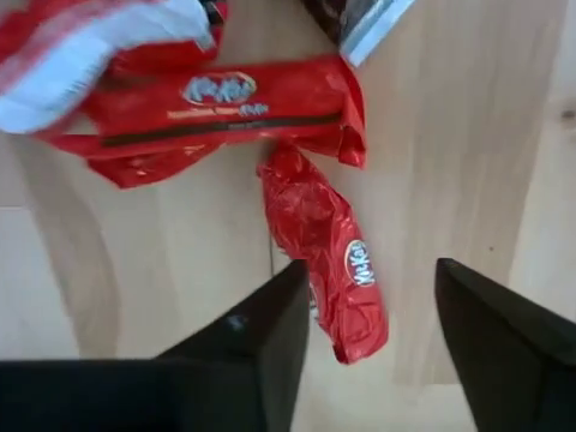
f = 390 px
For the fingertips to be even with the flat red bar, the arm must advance 12 mm.
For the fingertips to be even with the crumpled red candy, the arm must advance 13 mm.
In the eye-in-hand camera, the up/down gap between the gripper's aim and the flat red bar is 47 mm up.
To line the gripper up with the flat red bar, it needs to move 43 mm left.
